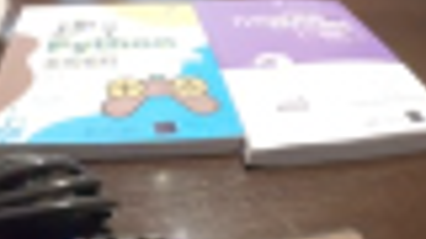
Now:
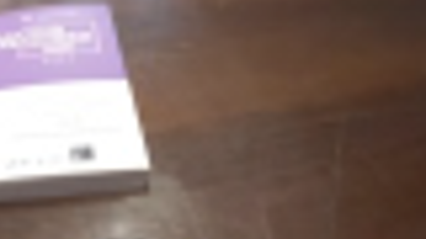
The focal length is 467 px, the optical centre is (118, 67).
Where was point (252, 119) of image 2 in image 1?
out of view
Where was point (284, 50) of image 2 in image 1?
out of view
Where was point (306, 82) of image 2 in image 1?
out of view
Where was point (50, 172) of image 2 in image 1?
[401, 131]
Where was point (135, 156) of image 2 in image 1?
out of view
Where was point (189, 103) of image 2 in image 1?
out of view
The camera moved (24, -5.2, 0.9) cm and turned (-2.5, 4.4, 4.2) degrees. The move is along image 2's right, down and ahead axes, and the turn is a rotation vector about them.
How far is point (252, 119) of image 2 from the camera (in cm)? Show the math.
Match in image 1: out of view, so can't triangulate
Depth by eye: about 37.9 cm
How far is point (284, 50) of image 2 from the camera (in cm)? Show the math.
Match in image 1: out of view, so can't triangulate
Depth by eye: about 47.2 cm
